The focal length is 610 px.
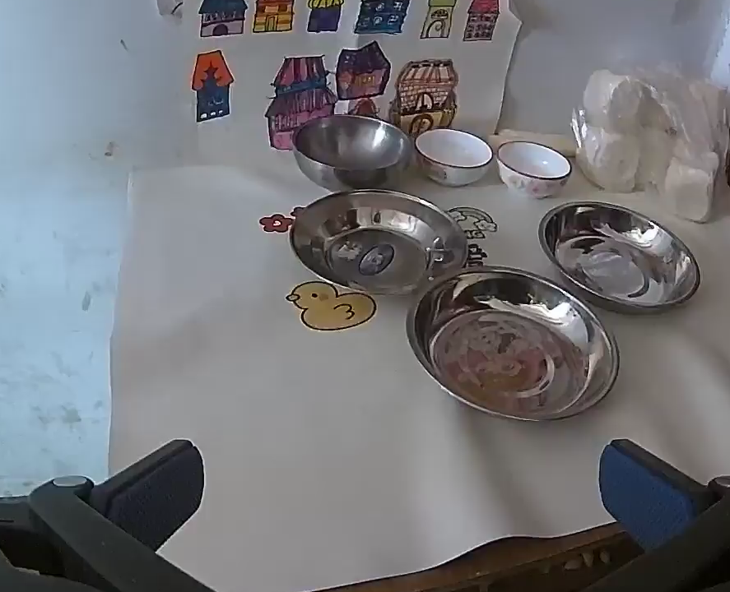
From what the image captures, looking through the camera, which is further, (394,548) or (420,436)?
(420,436)

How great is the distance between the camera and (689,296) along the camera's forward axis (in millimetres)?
518

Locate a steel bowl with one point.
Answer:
(351,151)

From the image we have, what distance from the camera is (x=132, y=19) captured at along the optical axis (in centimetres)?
55.4

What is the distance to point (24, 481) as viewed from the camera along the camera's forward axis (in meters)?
0.958

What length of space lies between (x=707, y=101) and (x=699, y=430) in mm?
447

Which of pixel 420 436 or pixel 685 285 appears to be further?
pixel 685 285

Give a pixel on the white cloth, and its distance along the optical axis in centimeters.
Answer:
[313, 431], 42.2 centimeters

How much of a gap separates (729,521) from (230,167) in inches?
26.04

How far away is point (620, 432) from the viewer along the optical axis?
0.429m

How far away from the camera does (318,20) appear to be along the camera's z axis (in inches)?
23.92

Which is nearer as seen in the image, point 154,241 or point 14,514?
point 14,514

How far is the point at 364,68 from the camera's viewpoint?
0.658m

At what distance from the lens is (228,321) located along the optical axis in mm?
496

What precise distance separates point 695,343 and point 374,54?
453 mm

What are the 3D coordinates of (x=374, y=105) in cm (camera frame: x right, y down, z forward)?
(1.0, -22.1, 69.2)

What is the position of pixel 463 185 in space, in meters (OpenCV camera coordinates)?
(0.110, -0.124, 0.677)

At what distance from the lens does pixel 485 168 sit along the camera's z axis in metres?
0.662

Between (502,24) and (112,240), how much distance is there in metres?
0.536
